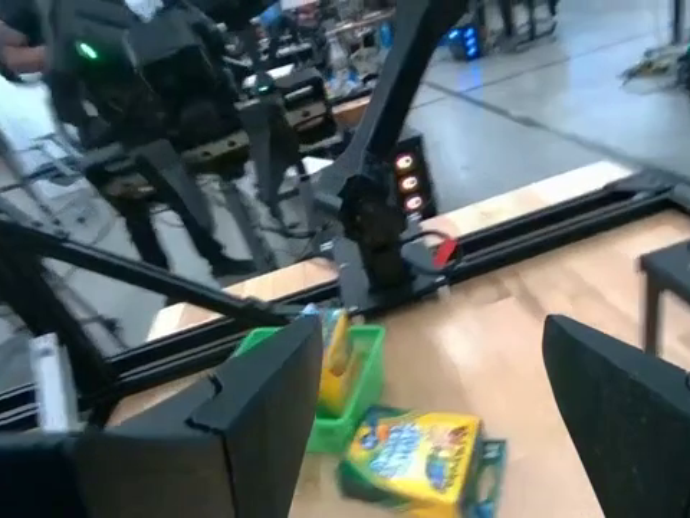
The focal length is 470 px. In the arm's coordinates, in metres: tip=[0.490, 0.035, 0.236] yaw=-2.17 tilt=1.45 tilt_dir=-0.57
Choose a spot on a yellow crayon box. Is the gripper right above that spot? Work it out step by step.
Yellow crayon box: at (337, 353)
Going straight down, the gripper lands: below the picture
Offset right in the picture: about -0.106 m
Offset up in the picture: about 0.218 m
Picture right, in the arm's axes = (cos(yaw), sin(yaw)) = (cos(-2.17), sin(-2.17)) = (-0.564, -0.826)
Picture up, in the arm's axes = (-sin(yaw), cos(yaw)) = (0.826, -0.564)
Move = offset right * picture right + offset up * picture up = -0.106 * (-0.564, -0.826) + 0.218 * (0.826, -0.564) = (0.240, -0.035) m
Target = tip + move = (0.490, 0.035) + (0.240, -0.035) = (0.730, 0.000) m
Distance to move = sqrt(0.240^2 + (-0.035)^2) = 0.243 m
Lined up (within 0.02 m)? 0.243 >= 0.02, so no
